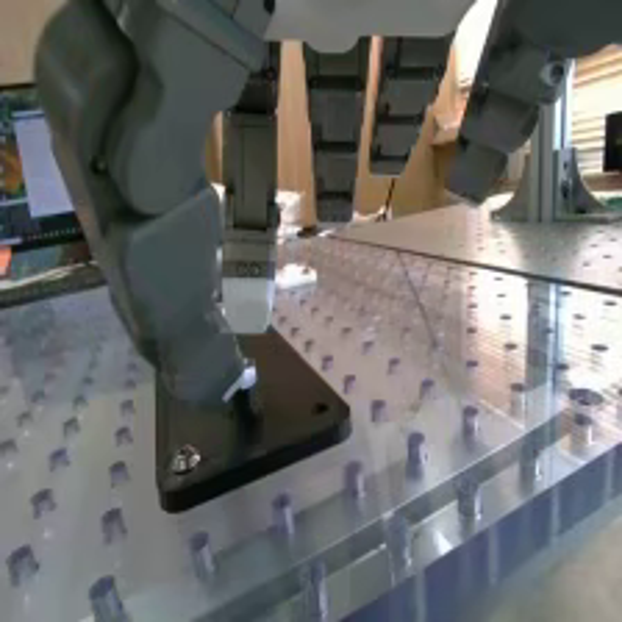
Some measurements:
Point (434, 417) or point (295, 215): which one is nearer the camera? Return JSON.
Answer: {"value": "point (434, 417)"}
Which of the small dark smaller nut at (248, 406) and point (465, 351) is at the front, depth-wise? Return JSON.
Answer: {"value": "small dark smaller nut at (248, 406)"}
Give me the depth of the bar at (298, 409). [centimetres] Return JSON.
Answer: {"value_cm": 14.6}
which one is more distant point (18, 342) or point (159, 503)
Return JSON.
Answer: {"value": "point (18, 342)"}
